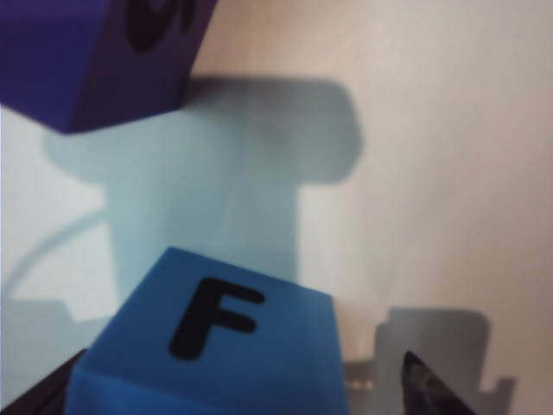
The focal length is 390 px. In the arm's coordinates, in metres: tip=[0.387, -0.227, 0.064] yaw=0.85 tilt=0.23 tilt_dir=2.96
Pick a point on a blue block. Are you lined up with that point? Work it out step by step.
Blue block: at (215, 346)
Spot straight below the gripper: (264, 305)
Gap right in the picture ≈ -0.005 m
Gap up in the picture ≈ 0.013 m (as if seen from straight overhead; perspective puts the point's pixel below the landing spot)
Picture right, in the arm's axes = (cos(yaw), sin(yaw)) = (cos(0.85), sin(0.85)) = (0.660, 0.751)
Picture up, in the arm's axes = (-sin(yaw), cos(yaw)) = (-0.751, 0.660)
Move = gap right × picture right + gap up × picture up = -0.005 × (0.660, 0.751) + 0.013 × (-0.751, 0.660) = (-0.013, 0.005) m
Goal = tip + move = (0.387, -0.227) + (-0.013, 0.005) = (0.374, -0.222) m
Distance to move = √((-0.013)² + 0.005²) = 0.014 m
Lined up (within 0.02 m)? 0.014 < 0.02, so yes
